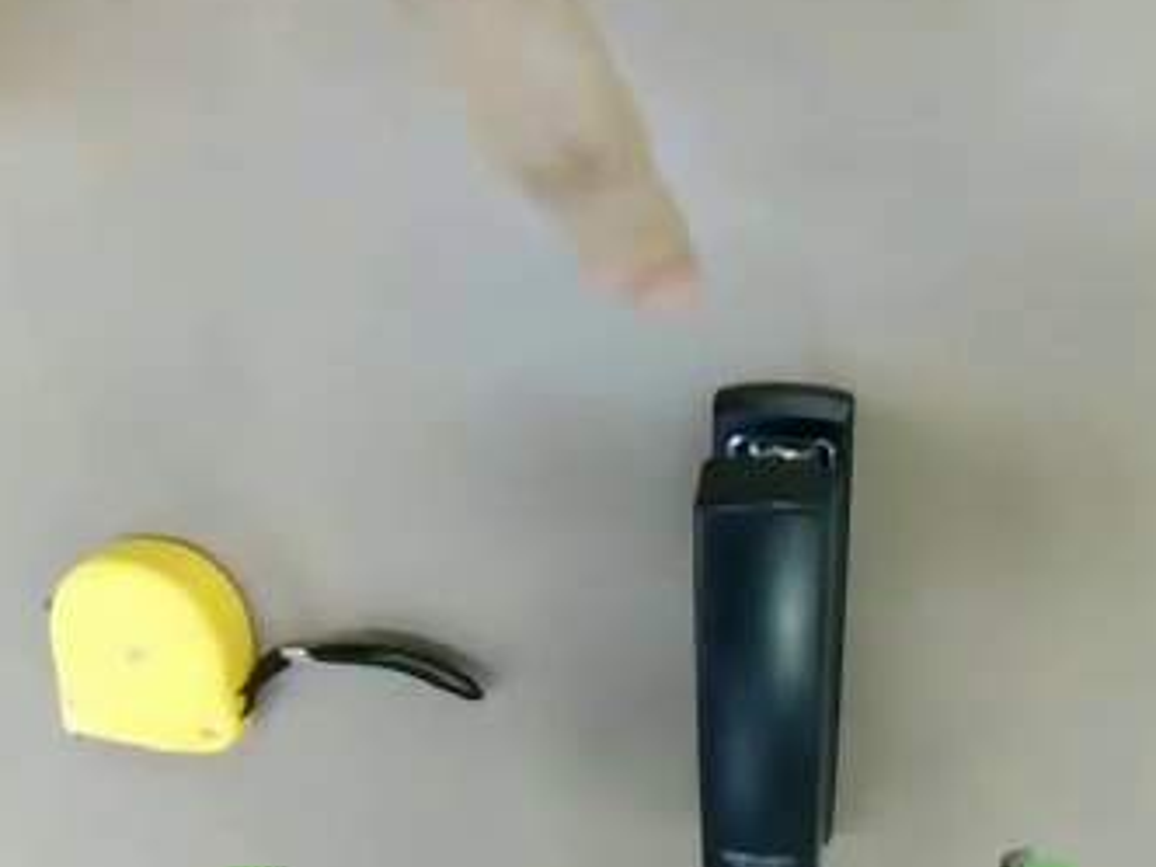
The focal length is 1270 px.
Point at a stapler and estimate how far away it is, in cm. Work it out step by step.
Pixel: (771, 635)
Edge pixels: (695, 634), (841, 641)
Apparent span = sqrt((841 - 695)**2 + (641 - 634)**2) = 146 px
Actual span ~ 3.0 cm
Distance = focal length * actual span / apparent span = 1270 * 3.0 / 146 = 26.1 cm
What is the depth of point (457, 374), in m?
0.305
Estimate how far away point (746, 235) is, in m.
0.280
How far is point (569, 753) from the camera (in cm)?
33.3
